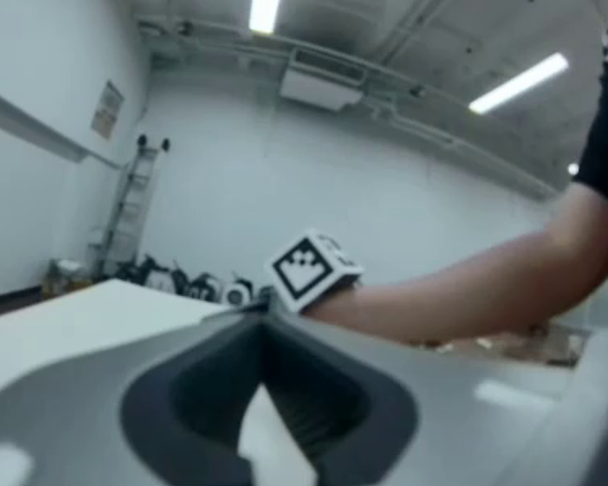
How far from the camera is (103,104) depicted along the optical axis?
171.5cm

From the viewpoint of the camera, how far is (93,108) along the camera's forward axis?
5.205 ft

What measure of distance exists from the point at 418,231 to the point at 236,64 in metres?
3.802

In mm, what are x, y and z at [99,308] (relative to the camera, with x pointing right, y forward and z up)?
(-505, 500, -191)

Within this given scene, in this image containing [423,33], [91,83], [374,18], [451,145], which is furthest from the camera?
[451,145]

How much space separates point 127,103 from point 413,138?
14.232 feet

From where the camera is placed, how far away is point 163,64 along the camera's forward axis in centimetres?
248.5

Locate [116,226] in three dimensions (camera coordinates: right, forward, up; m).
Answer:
(-2.290, 2.490, 0.119)

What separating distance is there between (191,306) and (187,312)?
6.7 cm

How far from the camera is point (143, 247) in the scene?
104.61 inches

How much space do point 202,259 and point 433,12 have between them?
385.5cm

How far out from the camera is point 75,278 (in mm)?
1576

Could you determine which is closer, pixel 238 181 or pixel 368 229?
pixel 238 181

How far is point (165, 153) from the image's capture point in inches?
103.69

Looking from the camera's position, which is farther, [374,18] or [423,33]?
[423,33]

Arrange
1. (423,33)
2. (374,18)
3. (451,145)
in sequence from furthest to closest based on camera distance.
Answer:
(451,145) > (423,33) > (374,18)

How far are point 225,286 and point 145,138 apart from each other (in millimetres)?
2140

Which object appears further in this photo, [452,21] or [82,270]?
[452,21]

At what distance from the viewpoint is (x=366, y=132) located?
3.529 m

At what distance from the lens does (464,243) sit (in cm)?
421.5

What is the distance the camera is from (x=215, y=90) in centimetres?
280.0

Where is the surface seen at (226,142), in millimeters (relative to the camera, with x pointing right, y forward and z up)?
(-997, 2911, 1315)

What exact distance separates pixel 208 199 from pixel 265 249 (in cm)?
97.8
